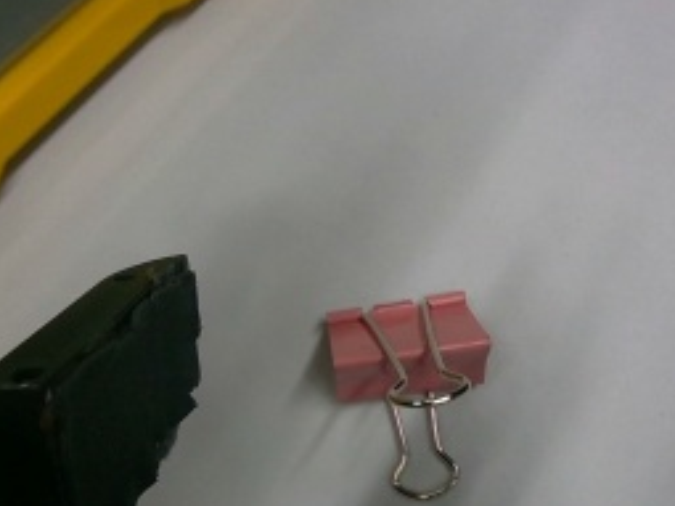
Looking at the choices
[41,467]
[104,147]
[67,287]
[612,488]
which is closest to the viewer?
[41,467]

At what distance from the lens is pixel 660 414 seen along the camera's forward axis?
0.15 meters

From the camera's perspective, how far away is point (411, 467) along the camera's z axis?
154 mm

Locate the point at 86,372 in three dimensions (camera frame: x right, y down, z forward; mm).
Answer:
(-28, 14, 68)

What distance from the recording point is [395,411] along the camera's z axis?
160 millimetres

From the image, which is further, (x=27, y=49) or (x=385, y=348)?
(x=27, y=49)

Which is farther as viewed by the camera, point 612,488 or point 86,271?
point 86,271

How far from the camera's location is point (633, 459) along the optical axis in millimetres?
151

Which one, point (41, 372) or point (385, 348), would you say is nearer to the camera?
point (41, 372)

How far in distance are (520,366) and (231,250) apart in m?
0.10

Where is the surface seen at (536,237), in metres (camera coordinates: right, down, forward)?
(0.064, -0.005, 0.181)

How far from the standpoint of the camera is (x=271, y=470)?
15.6cm

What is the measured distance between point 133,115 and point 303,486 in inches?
5.43

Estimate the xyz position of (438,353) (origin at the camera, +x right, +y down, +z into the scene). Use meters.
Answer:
(0.026, 0.026, 0.146)

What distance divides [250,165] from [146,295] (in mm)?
120

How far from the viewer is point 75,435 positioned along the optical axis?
0.07 meters

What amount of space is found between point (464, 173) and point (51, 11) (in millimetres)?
141

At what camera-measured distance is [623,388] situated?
159 mm

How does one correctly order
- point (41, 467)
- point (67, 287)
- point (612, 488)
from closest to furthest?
1. point (41, 467)
2. point (612, 488)
3. point (67, 287)

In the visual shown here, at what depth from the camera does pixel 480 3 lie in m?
0.22

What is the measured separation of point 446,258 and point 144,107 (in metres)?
0.12

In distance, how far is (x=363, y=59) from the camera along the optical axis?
0.21 m

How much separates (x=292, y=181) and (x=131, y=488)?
0.432ft
